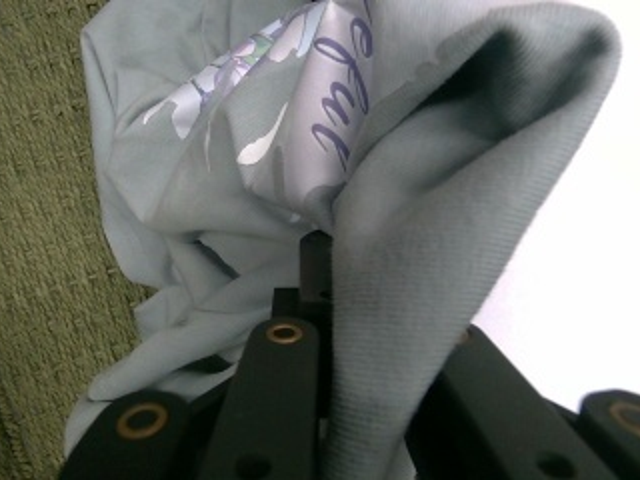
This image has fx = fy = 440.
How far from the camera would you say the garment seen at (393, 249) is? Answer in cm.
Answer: 7.2cm
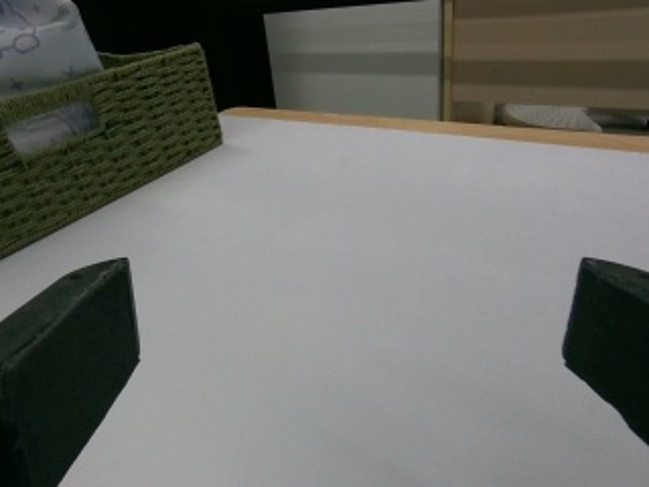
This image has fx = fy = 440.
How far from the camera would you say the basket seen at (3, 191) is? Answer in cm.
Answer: 36.3cm
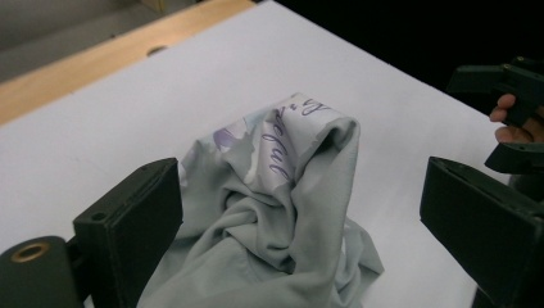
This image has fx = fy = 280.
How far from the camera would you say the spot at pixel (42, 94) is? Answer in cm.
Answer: 35.0cm
